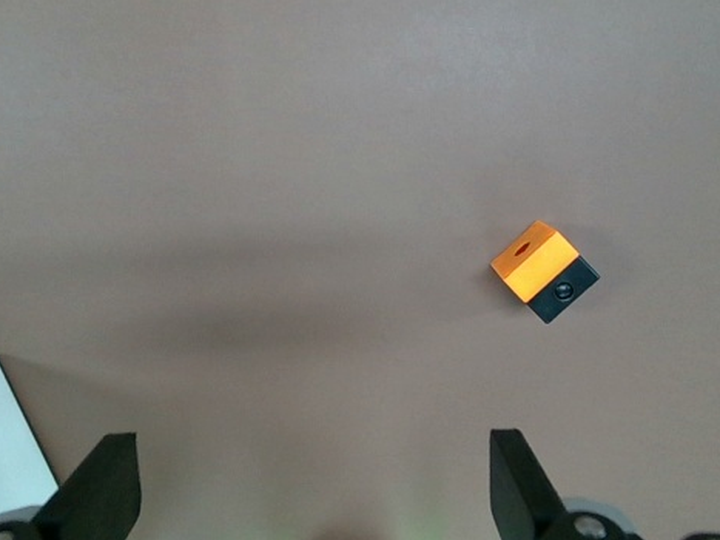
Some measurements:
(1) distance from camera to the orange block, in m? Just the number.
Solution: 0.584
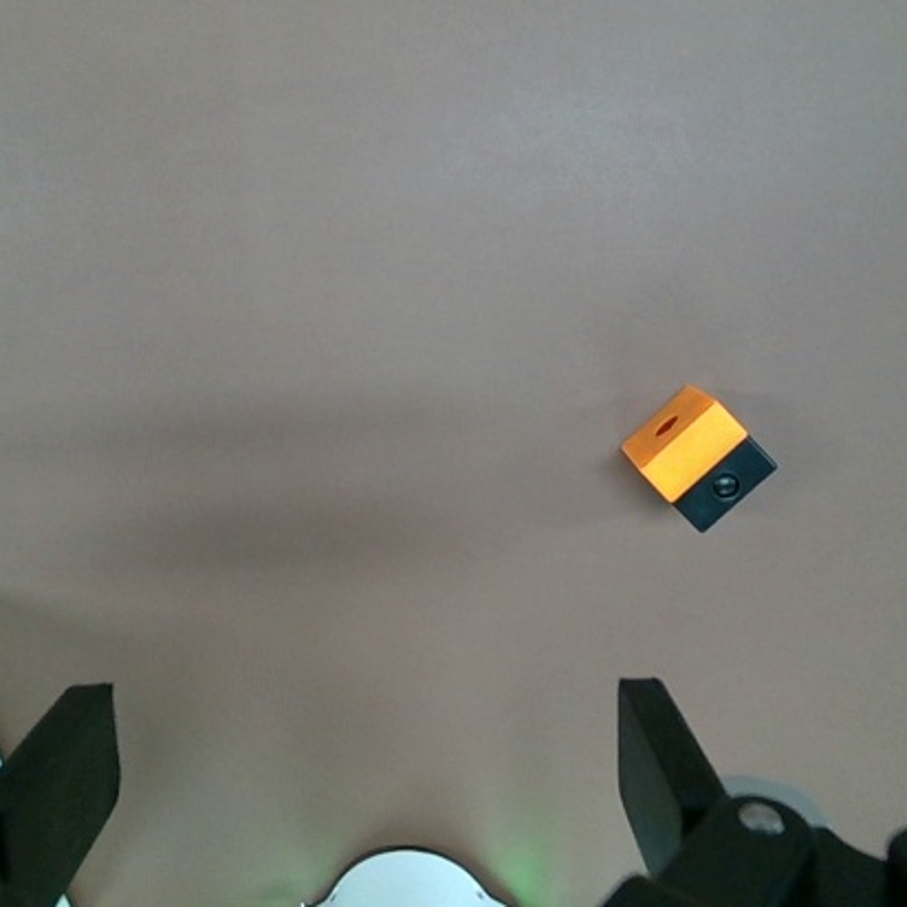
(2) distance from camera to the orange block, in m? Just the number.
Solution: 0.585
